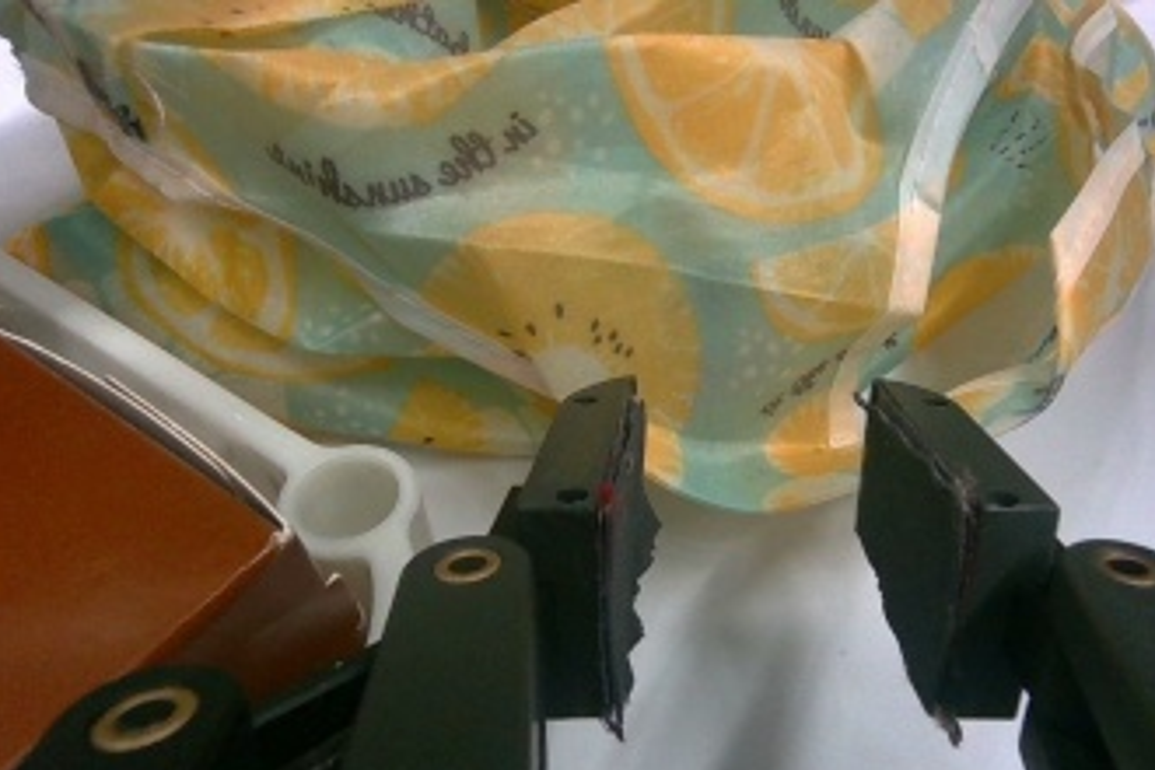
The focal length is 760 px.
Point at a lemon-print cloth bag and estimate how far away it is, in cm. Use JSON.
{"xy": [642, 211], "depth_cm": 10.3}
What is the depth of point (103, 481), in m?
0.068
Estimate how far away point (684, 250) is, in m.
0.105
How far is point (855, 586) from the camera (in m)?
0.133
